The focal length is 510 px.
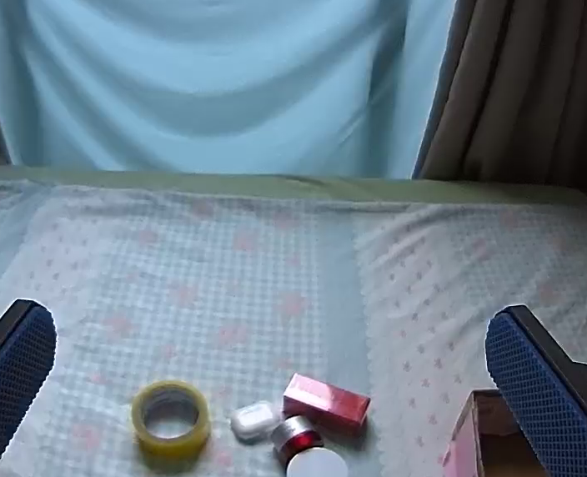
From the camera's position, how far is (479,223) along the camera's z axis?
1036mm

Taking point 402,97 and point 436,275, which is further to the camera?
point 402,97

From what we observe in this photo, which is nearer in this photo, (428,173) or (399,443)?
(399,443)

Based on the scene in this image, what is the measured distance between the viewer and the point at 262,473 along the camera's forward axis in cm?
59.9

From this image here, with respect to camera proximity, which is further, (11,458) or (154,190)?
(154,190)

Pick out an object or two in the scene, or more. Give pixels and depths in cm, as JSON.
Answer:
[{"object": "white-lidded jar", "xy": [317, 476], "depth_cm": 56.5}, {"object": "yellow tape roll", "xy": [170, 422], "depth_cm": 64.4}, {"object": "bed", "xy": [190, 268], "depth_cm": 89.7}, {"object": "red-banded jar", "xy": [296, 435], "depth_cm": 59.9}, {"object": "red box", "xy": [327, 401], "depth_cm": 64.5}, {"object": "white case", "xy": [255, 419], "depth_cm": 64.9}]

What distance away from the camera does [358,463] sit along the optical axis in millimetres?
619

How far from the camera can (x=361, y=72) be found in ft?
3.811

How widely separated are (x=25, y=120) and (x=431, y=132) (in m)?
1.036

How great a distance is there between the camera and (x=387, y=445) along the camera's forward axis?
25.23 inches

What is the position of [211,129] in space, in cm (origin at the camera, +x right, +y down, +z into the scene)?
(-20.1, -26.5, 122.5)

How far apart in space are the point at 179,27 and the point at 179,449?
2.974 ft

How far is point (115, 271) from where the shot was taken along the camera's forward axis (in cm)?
86.9

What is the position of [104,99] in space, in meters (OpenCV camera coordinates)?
(-0.470, -0.337, 1.179)

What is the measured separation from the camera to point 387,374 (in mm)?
739

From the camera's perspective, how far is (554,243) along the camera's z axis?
1.006 m

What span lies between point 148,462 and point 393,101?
0.971 metres

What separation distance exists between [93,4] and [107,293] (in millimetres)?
700
